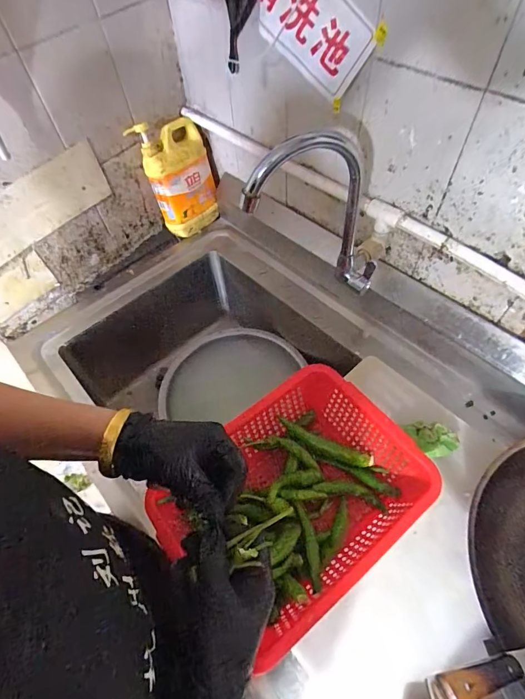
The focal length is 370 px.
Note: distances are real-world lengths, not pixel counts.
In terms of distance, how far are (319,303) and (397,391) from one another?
254 millimetres

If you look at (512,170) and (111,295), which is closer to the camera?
(512,170)

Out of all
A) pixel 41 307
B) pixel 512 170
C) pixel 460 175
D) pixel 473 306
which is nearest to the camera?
pixel 512 170

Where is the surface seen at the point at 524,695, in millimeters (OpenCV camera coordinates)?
(275, 365, 393)

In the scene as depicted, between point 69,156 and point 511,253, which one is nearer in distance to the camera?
point 511,253

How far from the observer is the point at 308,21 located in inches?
19.07

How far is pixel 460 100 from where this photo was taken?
1.405 ft

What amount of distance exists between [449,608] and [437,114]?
60.3 cm

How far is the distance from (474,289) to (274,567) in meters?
0.486

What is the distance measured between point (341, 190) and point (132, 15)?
499mm

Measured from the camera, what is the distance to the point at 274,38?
1.683 ft

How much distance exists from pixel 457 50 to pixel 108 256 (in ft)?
2.478

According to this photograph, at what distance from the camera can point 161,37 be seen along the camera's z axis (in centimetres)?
73.0

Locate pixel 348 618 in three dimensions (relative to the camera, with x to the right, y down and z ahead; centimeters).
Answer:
(11.2, 34.7, 48.2)

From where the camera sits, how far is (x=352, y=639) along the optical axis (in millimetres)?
468

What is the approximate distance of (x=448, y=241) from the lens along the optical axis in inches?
21.22

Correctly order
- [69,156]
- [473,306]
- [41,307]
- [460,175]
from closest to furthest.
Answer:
[460,175] → [473,306] → [69,156] → [41,307]

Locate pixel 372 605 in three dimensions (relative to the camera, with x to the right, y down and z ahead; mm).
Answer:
(142, 330, 481)

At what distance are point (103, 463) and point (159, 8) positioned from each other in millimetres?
793

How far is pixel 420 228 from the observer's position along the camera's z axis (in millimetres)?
555

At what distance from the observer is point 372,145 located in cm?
54.9

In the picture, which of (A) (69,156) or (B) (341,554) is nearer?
(B) (341,554)

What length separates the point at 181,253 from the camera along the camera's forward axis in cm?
89.6
